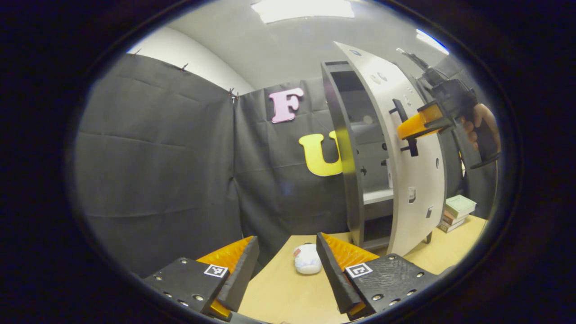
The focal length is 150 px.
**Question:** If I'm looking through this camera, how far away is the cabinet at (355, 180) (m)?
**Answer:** 0.42 m

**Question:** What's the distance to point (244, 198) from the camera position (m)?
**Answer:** 1.02 m

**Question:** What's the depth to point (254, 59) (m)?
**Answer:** 1.81 m

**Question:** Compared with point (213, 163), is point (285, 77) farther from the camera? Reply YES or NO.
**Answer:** YES

